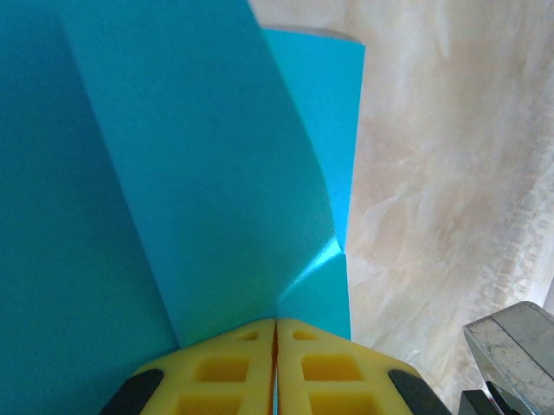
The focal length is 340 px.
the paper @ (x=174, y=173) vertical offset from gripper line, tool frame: up: 5 centimetres
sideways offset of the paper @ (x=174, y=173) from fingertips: left: 2 centimetres
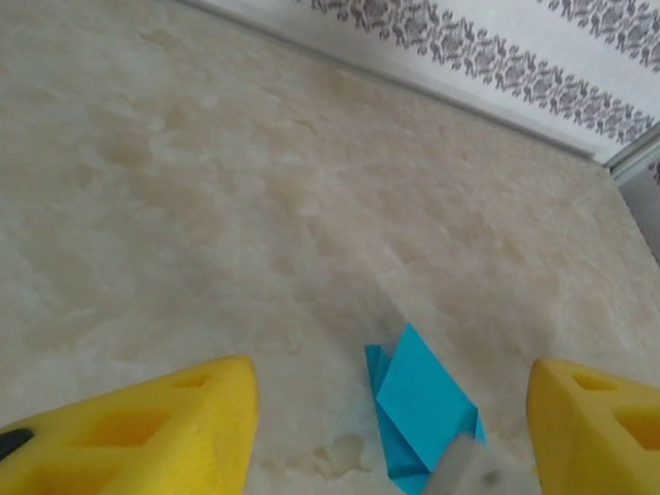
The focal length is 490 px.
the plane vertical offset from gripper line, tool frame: down: 23 centimetres
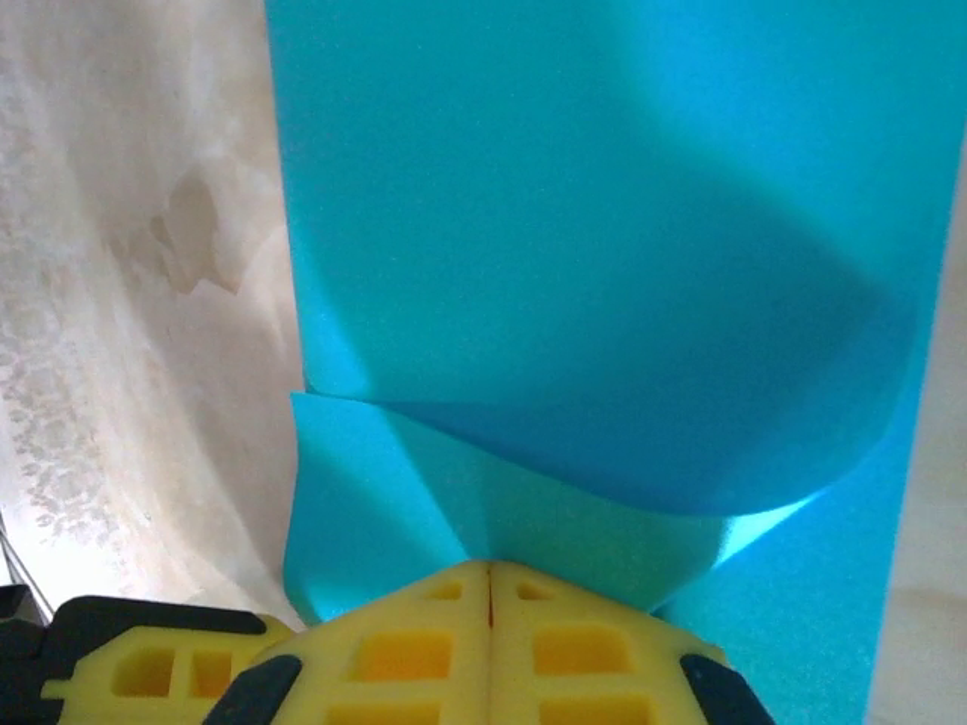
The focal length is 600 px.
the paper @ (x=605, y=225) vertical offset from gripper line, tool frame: up: 6 centimetres
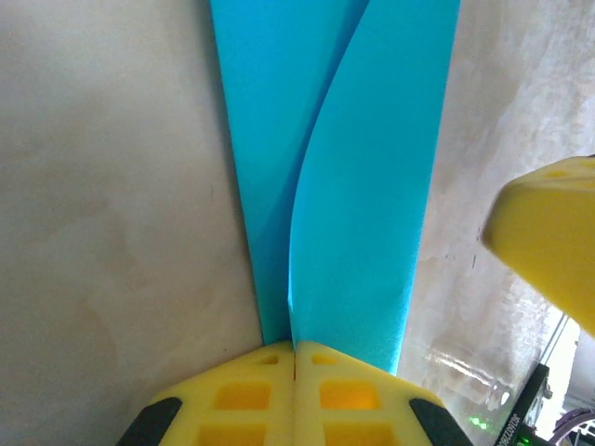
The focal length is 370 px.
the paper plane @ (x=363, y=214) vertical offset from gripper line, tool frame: up: 4 centimetres
